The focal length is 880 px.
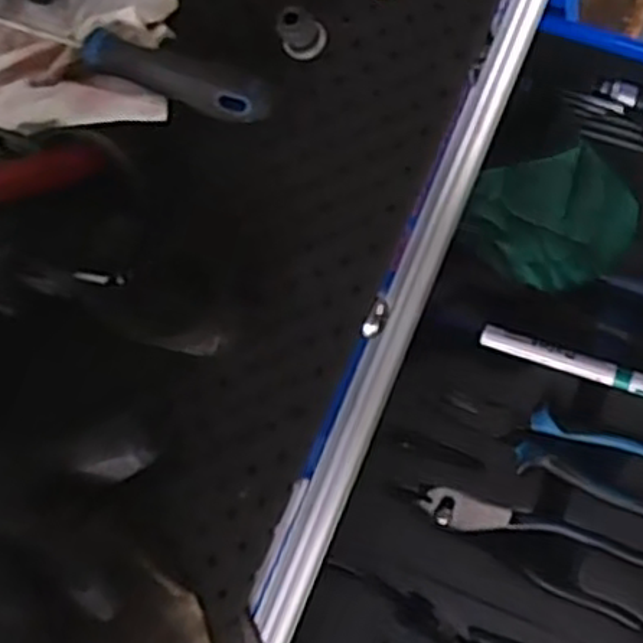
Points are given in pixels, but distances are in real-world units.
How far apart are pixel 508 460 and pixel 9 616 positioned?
1.138 feet

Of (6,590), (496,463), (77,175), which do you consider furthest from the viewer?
(496,463)

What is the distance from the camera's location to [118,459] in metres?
0.434

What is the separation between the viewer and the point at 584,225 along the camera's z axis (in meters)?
0.634

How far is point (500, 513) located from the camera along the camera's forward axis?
2.078ft

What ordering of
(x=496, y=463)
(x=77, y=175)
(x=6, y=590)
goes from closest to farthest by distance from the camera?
(x=6, y=590), (x=77, y=175), (x=496, y=463)

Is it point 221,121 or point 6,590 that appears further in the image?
point 221,121

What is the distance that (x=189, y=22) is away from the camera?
491 mm

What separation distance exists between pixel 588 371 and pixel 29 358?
0.370m

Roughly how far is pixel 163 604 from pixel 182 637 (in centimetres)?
1.8

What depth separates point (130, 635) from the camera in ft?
1.409

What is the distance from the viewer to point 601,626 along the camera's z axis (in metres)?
0.601

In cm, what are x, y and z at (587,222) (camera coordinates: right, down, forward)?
(19.9, -7.4, 63.4)

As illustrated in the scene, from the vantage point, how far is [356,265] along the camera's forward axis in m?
0.448

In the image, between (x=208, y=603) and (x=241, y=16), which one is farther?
(x=241, y=16)

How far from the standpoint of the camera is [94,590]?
0.426m

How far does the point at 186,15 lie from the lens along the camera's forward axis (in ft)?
1.619

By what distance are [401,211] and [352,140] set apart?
0.050 m

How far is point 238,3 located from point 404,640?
17.36 inches

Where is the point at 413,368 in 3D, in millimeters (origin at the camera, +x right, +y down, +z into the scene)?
(70, 34, 657)

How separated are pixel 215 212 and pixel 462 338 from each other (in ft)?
0.817

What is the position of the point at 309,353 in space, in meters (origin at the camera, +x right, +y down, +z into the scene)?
(-0.004, 0.015, 0.447)
